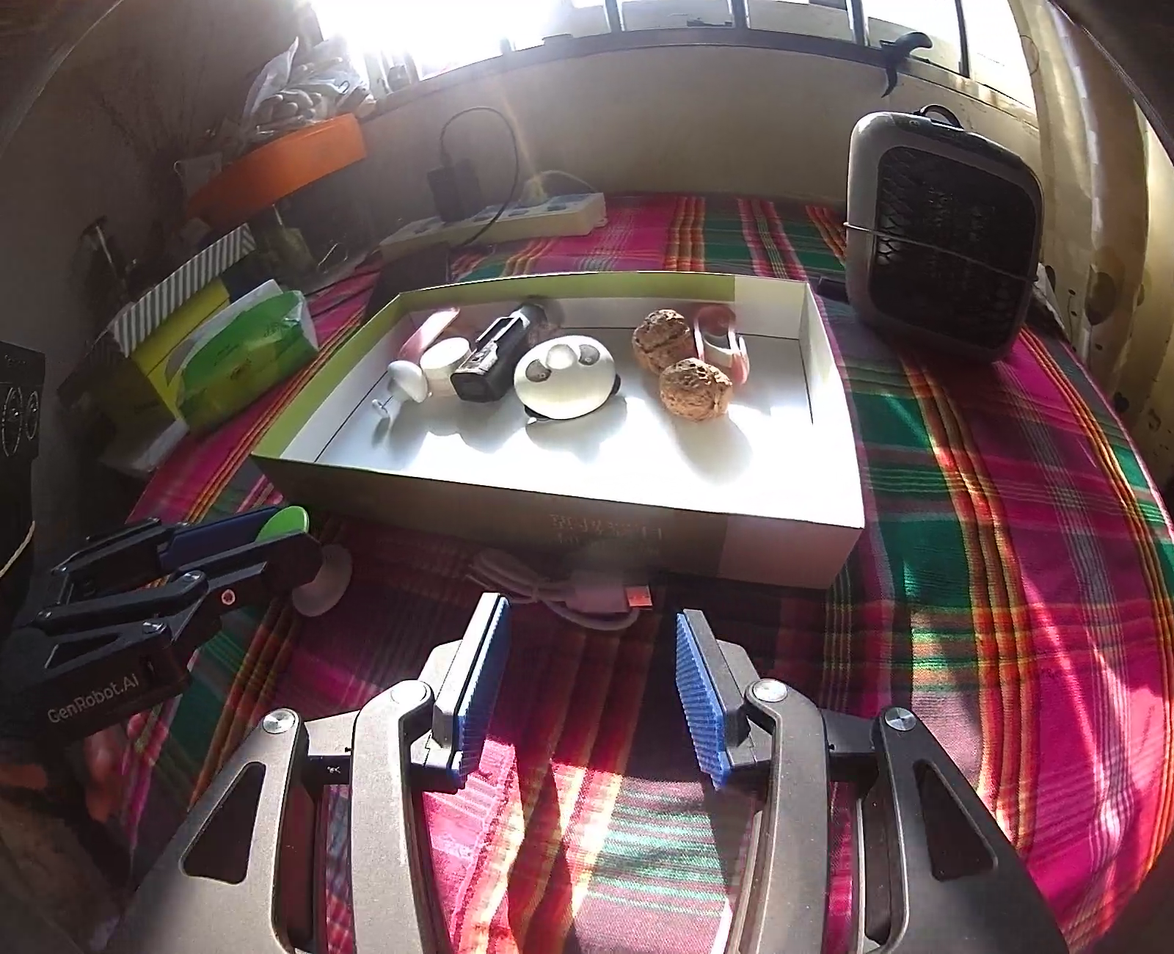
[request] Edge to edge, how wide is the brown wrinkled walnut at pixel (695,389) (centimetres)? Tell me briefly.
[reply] roughly 2.9cm
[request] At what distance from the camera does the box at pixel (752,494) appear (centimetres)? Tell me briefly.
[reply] 15.4cm.
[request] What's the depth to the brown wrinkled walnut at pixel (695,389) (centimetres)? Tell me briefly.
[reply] It's 16.3cm away.
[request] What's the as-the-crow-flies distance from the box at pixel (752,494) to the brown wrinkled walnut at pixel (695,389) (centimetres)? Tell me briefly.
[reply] The distance is about 4.5cm.
